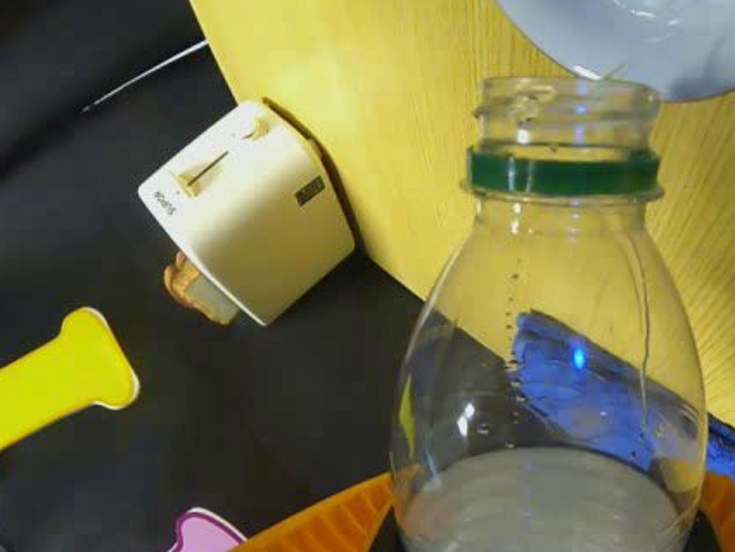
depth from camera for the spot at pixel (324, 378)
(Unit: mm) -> 543
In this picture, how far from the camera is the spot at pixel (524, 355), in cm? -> 7.7
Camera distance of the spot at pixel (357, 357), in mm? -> 558
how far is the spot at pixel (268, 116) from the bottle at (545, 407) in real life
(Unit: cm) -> 48.7
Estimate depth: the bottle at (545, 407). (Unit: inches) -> 3.0
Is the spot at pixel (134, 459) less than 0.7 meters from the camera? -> Yes.
